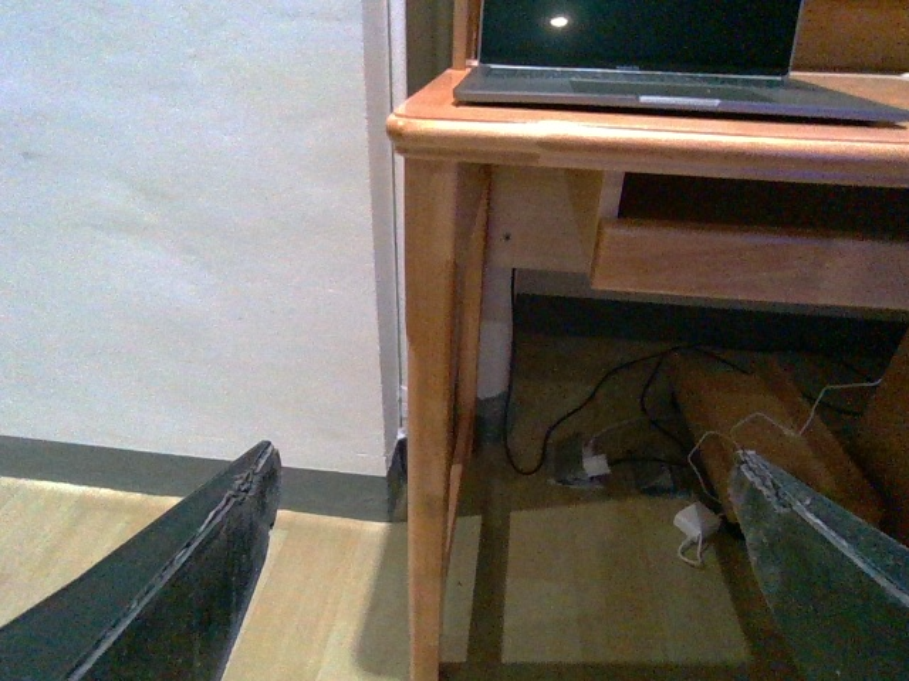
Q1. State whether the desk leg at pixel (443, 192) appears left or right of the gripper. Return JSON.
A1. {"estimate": "left"}

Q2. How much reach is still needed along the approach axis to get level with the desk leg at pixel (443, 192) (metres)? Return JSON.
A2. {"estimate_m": 0.309}

